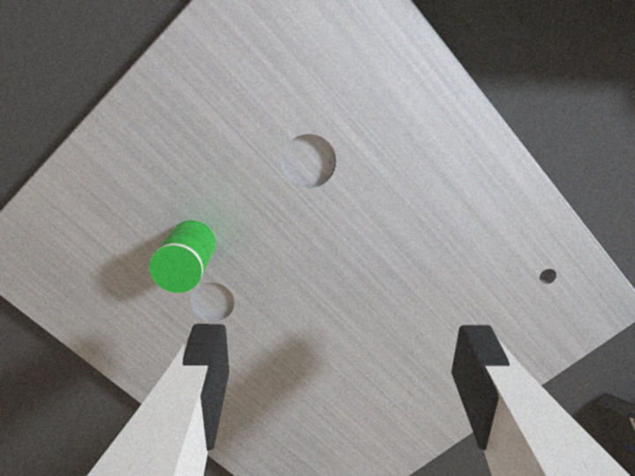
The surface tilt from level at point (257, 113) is 0 degrees.
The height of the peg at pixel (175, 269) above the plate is 2 centimeters.
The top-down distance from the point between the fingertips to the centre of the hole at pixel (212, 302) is 4 centimeters.
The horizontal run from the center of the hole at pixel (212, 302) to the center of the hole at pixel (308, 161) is 6 centimeters.
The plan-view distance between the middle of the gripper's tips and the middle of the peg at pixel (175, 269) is 5 centimeters.
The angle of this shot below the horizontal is 69 degrees.
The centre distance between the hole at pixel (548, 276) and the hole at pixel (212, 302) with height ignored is 12 centimeters.
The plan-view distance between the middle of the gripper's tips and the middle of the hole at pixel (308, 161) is 4 centimeters.
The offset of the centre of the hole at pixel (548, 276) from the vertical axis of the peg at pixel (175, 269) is 12 centimeters.
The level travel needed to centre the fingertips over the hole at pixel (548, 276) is 8 centimeters.
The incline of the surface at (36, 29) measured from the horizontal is 0 degrees.
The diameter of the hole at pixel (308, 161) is 2 centimeters.
